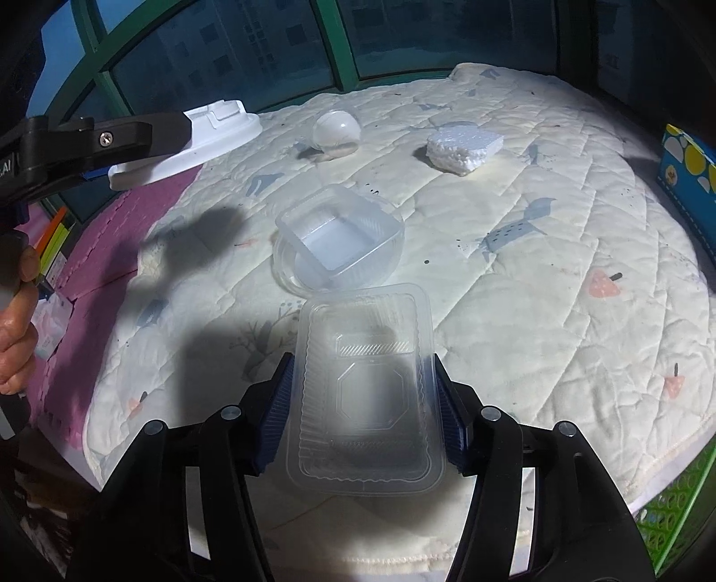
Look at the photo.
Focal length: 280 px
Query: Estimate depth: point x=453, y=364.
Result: roughly 13.6 centimeters
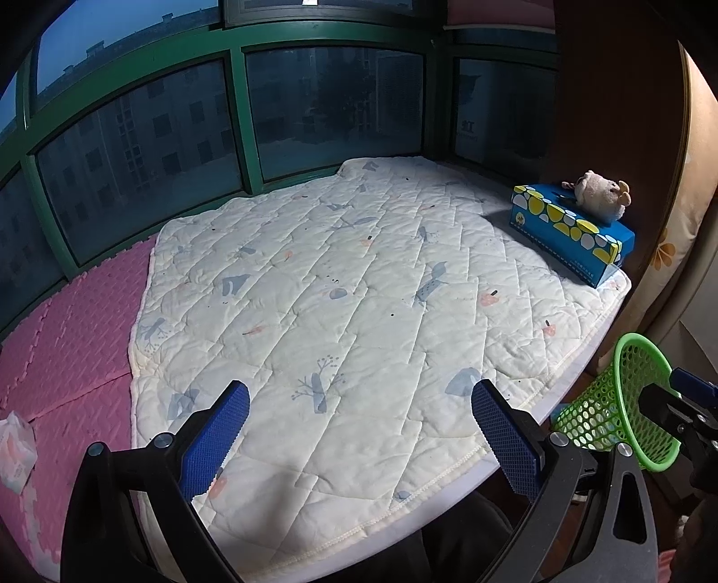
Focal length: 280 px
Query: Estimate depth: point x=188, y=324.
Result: roughly 31.6 centimeters
